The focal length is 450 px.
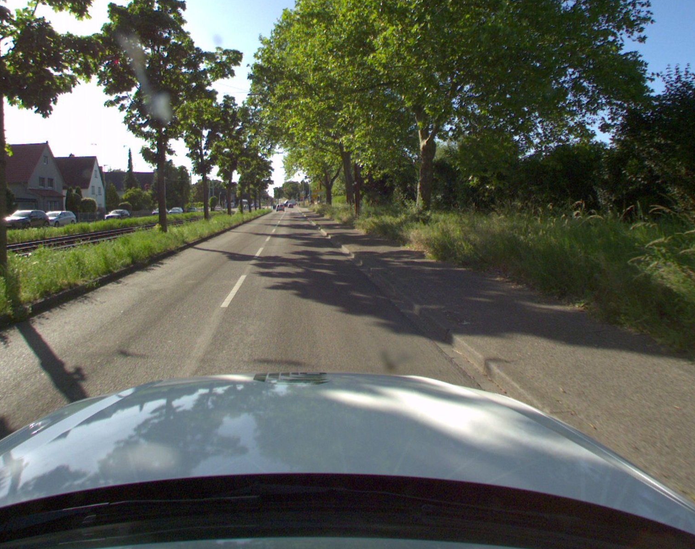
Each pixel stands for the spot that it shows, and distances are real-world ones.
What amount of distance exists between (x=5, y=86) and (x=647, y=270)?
27.1 feet

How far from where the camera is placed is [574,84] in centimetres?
1559

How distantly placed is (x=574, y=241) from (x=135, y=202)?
7950 cm

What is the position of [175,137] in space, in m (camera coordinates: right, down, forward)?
(-7.84, -6.07, 18.76)

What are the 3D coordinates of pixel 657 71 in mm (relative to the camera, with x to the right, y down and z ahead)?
(9782, -6484, 15036)

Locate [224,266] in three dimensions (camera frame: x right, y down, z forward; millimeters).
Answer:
(-3078, -189, 10736)

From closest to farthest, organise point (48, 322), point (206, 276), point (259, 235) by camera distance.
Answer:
1. point (48, 322)
2. point (206, 276)
3. point (259, 235)

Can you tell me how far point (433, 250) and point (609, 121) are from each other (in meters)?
10.5

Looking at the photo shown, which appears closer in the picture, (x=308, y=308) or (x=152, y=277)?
(x=308, y=308)

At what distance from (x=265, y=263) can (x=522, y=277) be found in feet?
19.4

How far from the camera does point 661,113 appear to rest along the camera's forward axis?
1455 centimetres

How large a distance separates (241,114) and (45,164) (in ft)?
112

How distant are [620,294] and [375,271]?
15.4 feet

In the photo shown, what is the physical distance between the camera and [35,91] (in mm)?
5969

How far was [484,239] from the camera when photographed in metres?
8.55

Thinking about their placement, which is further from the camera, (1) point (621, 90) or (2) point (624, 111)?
(2) point (624, 111)

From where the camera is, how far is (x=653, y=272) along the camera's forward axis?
4.92m

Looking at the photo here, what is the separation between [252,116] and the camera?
31.3 m

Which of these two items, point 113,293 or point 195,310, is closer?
point 195,310

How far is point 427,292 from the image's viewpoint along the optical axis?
734 centimetres

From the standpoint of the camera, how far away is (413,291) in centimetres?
747

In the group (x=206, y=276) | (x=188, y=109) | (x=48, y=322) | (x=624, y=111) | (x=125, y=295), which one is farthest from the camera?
(x=188, y=109)

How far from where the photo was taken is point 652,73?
15.1m
